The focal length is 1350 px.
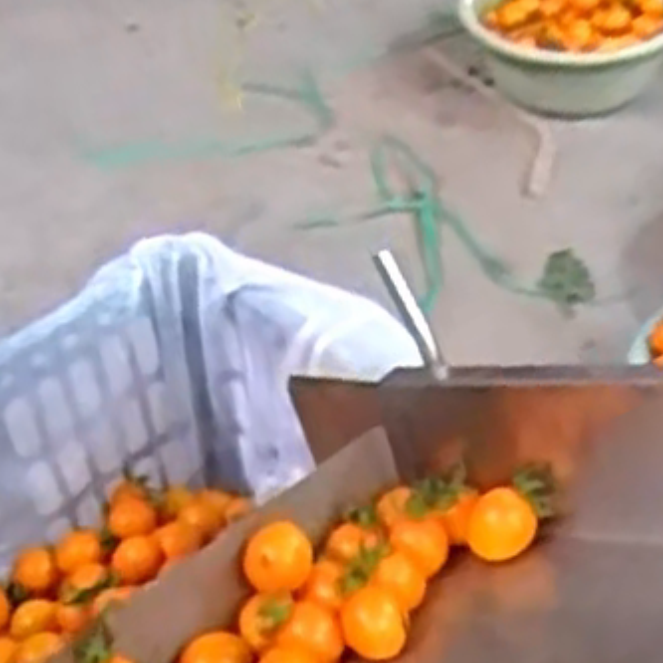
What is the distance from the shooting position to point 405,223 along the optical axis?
1.442 m

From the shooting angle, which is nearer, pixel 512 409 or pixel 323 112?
pixel 512 409

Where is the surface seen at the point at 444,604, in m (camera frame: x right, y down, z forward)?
(0.052, 0.124, 0.603)

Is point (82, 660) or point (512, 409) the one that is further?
point (512, 409)

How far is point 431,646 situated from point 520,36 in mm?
1112

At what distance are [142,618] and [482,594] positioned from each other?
154 mm

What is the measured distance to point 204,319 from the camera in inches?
36.04

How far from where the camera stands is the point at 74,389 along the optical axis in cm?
90.7

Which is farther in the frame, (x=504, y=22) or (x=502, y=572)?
(x=504, y=22)

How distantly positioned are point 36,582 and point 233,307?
23.8 cm

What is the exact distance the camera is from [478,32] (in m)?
1.568

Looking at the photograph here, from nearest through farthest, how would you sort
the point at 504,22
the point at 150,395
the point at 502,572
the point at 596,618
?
the point at 596,618 → the point at 502,572 → the point at 150,395 → the point at 504,22

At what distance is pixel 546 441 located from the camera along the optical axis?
63.1 cm

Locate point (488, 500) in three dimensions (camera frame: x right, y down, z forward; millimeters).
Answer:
(73, 79, 619)

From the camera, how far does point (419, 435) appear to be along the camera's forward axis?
66.4 centimetres

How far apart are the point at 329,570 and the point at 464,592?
0.065 m

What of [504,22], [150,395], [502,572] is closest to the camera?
[502,572]

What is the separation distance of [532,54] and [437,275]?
30.1 cm

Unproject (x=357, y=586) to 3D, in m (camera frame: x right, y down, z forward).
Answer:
(0.011, 0.113, 0.590)

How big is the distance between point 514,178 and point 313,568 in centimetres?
91.6

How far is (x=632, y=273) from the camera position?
1.308 meters

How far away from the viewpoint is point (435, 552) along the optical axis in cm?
61.8

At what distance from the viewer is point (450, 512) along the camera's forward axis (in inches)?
24.68
